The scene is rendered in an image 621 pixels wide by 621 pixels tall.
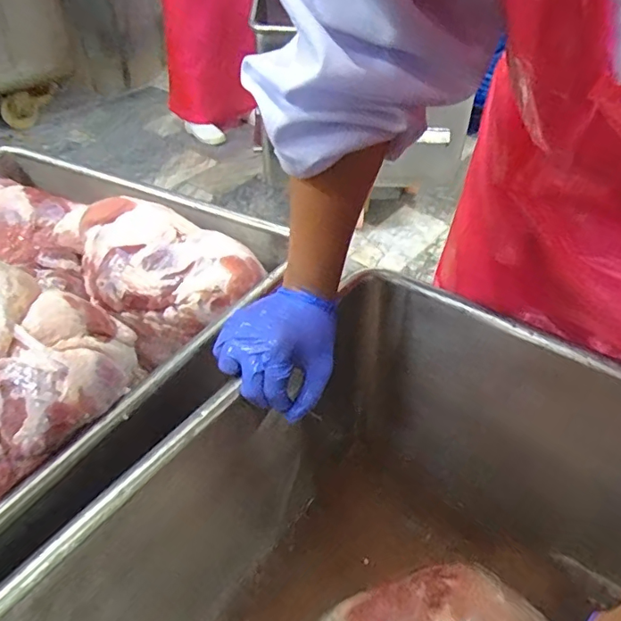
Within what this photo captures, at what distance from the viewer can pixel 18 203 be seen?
0.791m

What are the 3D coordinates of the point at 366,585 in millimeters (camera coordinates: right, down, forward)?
(75, 369, 671)

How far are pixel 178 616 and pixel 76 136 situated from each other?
88.33 inches

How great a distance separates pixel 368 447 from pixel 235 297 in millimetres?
325

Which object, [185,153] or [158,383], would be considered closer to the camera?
[158,383]

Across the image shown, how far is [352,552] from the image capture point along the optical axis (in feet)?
2.275

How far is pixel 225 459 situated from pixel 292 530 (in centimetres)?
27.4

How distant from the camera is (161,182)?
6.589 ft

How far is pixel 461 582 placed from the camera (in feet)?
1.925

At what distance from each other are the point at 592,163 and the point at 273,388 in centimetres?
31.0

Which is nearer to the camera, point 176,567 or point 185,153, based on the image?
point 176,567

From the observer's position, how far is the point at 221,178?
2.039 metres

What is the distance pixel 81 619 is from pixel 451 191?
186.0 centimetres

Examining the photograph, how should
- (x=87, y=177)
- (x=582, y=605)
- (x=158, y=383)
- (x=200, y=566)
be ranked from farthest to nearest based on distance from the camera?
(x=87, y=177)
(x=582, y=605)
(x=200, y=566)
(x=158, y=383)

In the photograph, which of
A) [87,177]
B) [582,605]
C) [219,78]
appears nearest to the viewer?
[582,605]

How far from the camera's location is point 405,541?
2.311 feet

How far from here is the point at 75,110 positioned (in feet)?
7.846

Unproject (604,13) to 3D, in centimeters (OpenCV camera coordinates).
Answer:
(12.1, -12.2, 20.6)

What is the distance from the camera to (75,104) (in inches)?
94.88

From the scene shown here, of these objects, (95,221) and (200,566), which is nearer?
(200,566)

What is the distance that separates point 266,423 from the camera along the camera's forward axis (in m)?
0.511

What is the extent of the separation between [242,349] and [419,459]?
1.410ft

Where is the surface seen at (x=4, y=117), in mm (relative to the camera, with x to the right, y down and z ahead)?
(-1286, -811, 2101)
